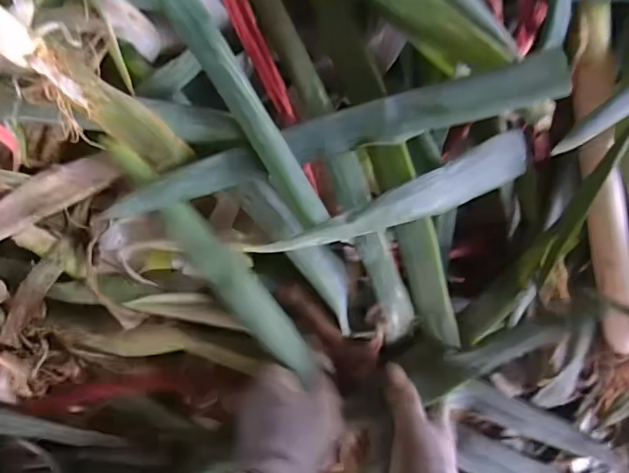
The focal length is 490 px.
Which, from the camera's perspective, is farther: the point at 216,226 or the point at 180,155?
the point at 216,226

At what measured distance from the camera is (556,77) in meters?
0.319

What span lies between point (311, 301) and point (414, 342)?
0.099 meters

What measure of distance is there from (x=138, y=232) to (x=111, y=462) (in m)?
0.234

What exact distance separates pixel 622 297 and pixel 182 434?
0.405 metres

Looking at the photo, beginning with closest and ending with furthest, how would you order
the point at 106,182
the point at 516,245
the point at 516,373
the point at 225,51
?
the point at 225,51, the point at 106,182, the point at 516,245, the point at 516,373

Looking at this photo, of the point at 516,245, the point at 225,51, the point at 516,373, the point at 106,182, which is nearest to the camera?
the point at 225,51

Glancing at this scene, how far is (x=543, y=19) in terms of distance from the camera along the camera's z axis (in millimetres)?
392

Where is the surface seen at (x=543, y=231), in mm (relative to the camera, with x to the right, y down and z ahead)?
(196, -4, 417)

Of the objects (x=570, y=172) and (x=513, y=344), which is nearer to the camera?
(x=513, y=344)

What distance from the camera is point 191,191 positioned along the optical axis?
0.356m

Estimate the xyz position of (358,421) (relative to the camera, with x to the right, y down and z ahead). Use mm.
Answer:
(38, 160, 423)

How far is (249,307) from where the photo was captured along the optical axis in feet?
1.230

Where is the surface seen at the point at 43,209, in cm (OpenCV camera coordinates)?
(-19.9, -2.0, 35.8)

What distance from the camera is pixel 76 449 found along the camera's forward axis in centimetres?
45.1

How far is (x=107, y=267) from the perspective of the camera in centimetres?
37.9

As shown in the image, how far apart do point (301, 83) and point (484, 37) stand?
0.426ft

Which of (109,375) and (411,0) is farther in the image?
(109,375)

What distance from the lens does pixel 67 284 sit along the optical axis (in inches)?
14.93

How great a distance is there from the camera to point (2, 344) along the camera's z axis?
417mm

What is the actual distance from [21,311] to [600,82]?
0.513m

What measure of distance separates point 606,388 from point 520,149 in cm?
24.5

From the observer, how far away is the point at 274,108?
36.8cm
